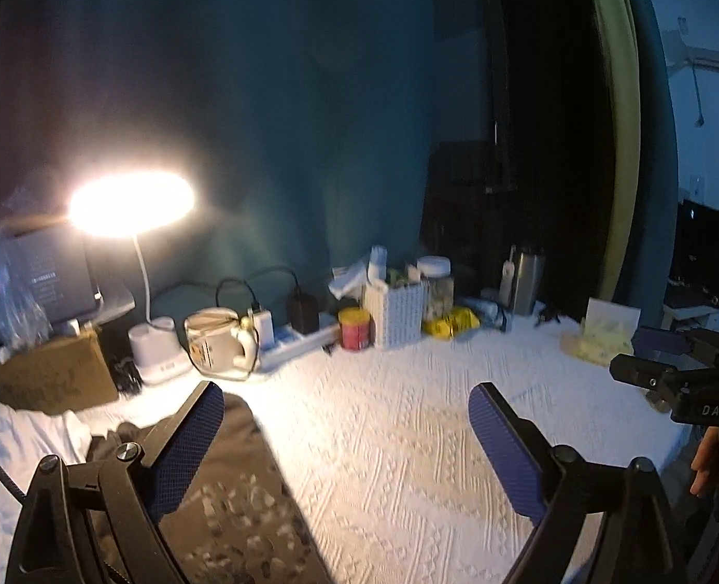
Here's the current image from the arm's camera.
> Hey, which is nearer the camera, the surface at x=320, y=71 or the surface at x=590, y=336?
the surface at x=320, y=71
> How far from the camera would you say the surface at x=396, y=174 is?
0.514 meters
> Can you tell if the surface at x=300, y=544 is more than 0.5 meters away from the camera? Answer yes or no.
no
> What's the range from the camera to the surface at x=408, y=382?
0.475 meters
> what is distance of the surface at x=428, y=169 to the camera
0.521 meters
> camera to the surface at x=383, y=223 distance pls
0.558 meters
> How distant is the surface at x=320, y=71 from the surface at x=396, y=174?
0.215 meters
